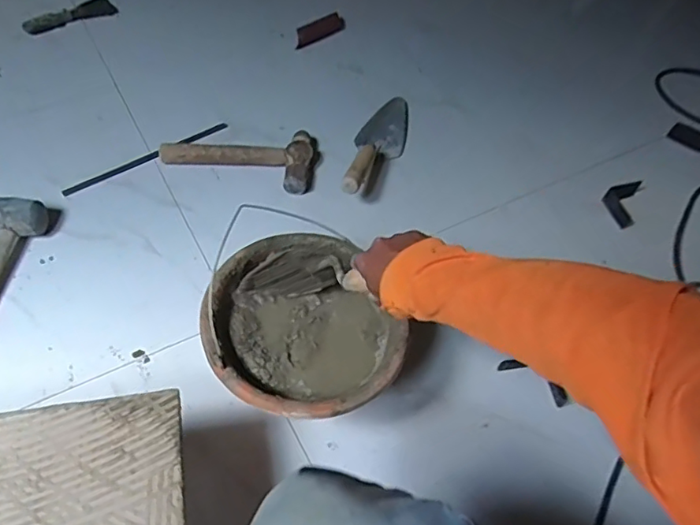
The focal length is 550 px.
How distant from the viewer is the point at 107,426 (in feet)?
1.841

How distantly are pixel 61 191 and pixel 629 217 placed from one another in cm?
106.7

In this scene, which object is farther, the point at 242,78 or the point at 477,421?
the point at 242,78

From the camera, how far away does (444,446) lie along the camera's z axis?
0.808 metres

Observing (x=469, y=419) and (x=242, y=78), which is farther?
(x=242, y=78)

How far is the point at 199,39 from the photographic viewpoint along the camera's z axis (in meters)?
1.317

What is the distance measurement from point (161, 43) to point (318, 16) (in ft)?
1.251

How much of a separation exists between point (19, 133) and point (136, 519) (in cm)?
88.6

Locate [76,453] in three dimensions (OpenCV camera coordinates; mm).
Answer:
(-287, 200, 545)

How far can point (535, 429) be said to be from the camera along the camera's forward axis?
2.626 ft

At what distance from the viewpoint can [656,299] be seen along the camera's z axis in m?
0.354

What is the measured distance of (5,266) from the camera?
2.899 ft

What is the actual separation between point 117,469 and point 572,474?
0.607 meters

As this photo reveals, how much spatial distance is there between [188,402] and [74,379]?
17.8cm

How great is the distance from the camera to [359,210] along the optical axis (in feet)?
3.462

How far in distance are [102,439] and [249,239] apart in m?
0.395

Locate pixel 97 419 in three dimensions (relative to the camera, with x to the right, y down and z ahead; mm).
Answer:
(-273, 169, 564)

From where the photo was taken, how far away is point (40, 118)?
1107 millimetres

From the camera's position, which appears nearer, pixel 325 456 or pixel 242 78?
pixel 325 456

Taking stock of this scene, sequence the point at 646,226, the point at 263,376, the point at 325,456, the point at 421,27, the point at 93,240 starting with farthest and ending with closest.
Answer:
1. the point at 421,27
2. the point at 646,226
3. the point at 93,240
4. the point at 325,456
5. the point at 263,376

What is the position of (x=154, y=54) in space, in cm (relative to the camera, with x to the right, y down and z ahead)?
(-44.4, -46.7, 125.7)

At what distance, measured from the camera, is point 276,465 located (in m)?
0.760

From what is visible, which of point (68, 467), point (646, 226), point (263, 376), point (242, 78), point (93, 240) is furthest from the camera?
point (242, 78)
